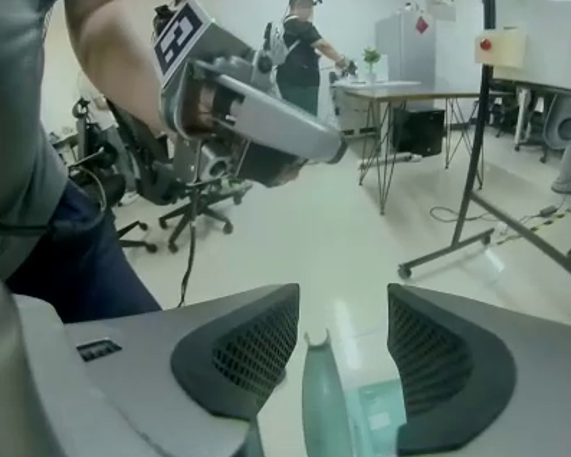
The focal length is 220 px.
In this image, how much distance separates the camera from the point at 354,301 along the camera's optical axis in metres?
1.08

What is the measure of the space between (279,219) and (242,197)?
595mm

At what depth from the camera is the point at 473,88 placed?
2287 millimetres

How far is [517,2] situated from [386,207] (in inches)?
59.72

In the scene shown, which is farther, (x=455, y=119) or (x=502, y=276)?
(x=455, y=119)

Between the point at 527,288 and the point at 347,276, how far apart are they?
99.9 centimetres

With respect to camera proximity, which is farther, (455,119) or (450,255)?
(455,119)

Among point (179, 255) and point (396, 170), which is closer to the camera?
point (179, 255)

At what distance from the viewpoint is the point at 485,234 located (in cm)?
94.0

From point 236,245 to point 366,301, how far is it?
38.55 inches

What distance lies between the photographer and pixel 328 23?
208.4 cm

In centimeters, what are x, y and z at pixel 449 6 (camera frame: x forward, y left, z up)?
(153.0, -231.9, 329.9)

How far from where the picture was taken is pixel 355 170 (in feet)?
7.26

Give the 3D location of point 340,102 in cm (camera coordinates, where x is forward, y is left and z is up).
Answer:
(283.2, -76.5, 188.9)

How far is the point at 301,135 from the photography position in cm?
14.3

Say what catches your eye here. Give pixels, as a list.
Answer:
- handle (327,421)

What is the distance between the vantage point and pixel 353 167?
2.28 metres

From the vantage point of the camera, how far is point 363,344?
2.956 ft
